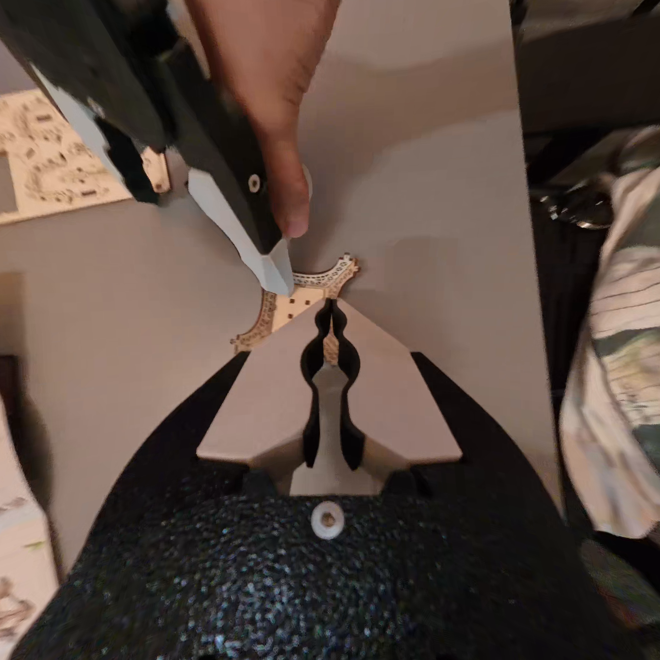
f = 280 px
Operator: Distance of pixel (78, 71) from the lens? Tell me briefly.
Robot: The depth is 8.2 cm.
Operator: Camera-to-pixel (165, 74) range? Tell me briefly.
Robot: Depth: 6.8 cm.
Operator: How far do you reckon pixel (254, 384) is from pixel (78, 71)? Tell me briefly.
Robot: approx 10.7 cm
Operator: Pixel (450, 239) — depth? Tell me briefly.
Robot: Maybe 20.8 cm.
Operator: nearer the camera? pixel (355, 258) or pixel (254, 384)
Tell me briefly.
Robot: Pixel (254, 384) is nearer the lens.
